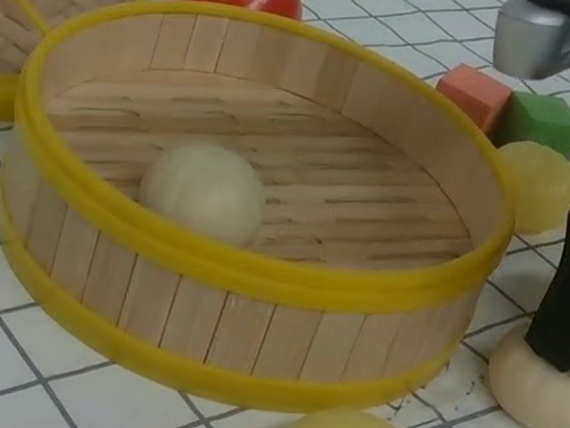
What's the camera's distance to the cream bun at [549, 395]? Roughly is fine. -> Roughly 48cm from the viewpoint.
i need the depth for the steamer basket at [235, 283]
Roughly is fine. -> The steamer basket at [235, 283] sits about 42cm away.
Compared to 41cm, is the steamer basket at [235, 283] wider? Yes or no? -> no
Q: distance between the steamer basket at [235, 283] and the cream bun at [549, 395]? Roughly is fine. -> About 15cm.
